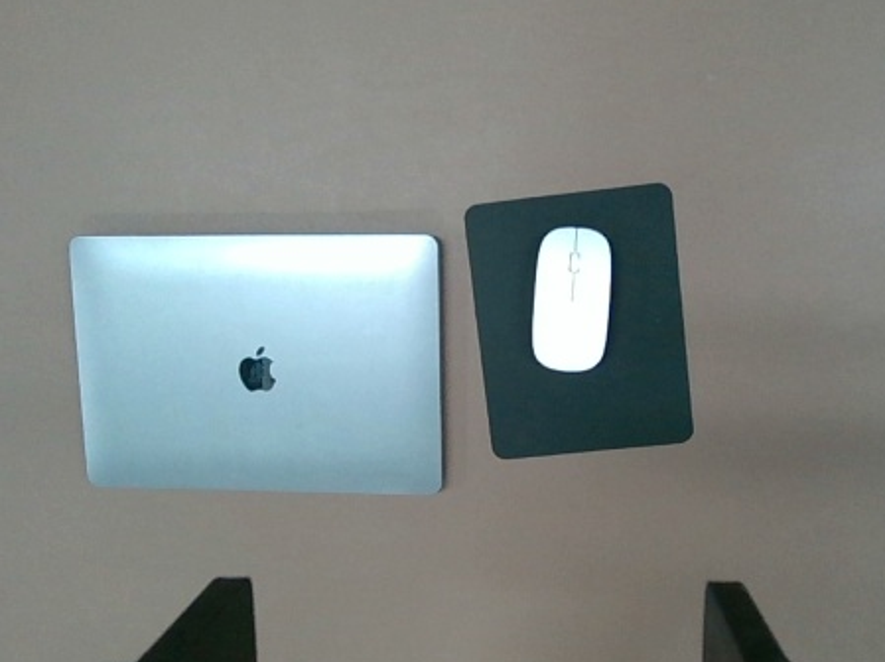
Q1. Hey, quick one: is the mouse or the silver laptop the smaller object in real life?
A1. mouse

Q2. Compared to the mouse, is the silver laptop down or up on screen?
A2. down

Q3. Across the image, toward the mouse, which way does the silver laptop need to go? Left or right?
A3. right

